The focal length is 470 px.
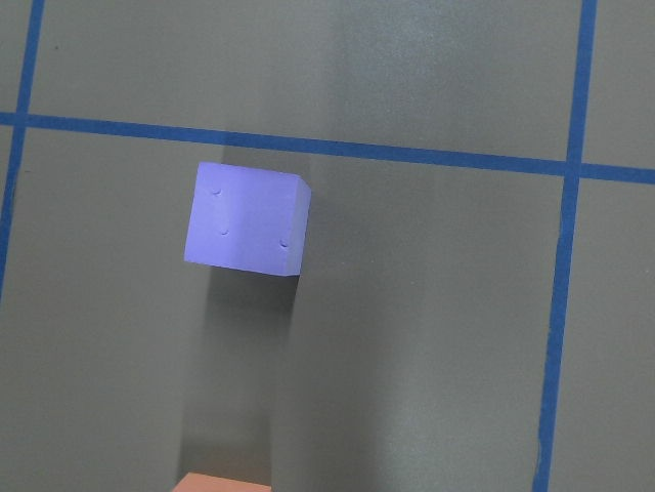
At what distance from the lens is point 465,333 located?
32.4 cm

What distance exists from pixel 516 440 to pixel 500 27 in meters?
0.284

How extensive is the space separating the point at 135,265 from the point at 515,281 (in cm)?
27.0

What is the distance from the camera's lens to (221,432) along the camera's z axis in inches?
13.21

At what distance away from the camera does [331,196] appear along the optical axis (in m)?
0.336

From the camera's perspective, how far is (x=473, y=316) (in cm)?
32.4

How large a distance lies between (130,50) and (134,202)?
0.115 m

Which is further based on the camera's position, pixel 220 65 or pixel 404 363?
pixel 220 65

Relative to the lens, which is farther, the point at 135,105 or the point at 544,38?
the point at 135,105

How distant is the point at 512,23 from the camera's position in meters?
0.330

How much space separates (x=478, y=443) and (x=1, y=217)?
1.265ft

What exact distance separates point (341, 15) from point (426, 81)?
78 millimetres

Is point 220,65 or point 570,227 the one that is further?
point 220,65

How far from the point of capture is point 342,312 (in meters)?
0.332

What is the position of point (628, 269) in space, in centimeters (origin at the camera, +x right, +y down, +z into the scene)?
(20.2, 1.7, 31.6)

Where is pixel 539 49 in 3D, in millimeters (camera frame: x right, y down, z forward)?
(147, -135, 328)

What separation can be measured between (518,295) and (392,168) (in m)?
0.123

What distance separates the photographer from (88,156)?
354 mm

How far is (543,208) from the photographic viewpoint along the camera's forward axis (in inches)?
12.70

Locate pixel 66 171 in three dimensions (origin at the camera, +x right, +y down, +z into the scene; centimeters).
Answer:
(-19.7, -5.5, 35.5)

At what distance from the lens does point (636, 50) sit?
0.322 metres
